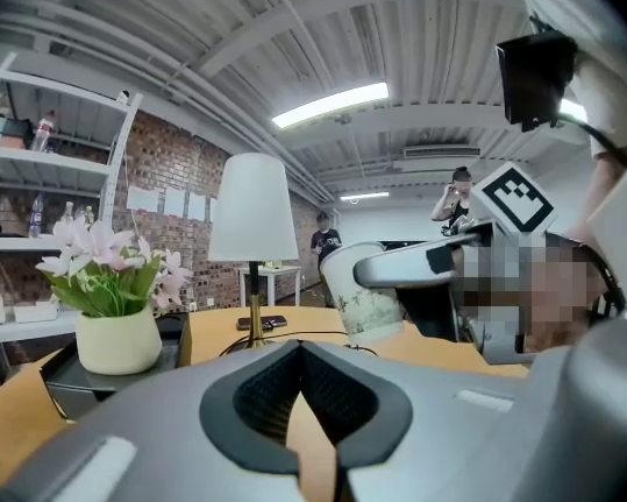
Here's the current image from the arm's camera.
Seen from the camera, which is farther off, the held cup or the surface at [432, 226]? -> the surface at [432, 226]
